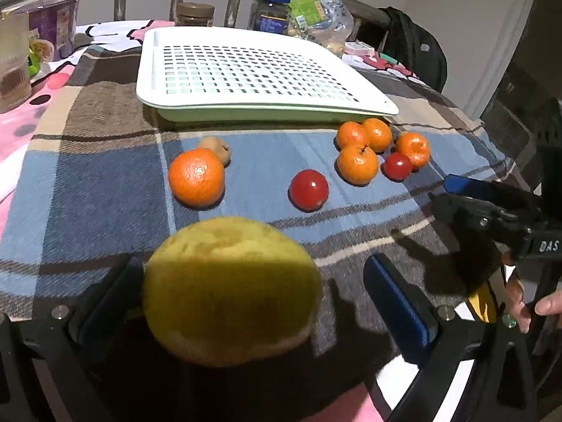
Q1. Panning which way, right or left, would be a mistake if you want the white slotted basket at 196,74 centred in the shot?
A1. Right.

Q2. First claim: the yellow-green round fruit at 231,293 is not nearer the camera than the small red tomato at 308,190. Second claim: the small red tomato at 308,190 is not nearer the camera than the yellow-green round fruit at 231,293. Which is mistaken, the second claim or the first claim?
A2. The first claim.

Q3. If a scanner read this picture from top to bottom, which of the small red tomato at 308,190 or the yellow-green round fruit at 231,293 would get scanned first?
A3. The small red tomato.

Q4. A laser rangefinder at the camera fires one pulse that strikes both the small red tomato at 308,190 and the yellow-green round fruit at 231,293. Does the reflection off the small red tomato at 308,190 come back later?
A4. Yes.

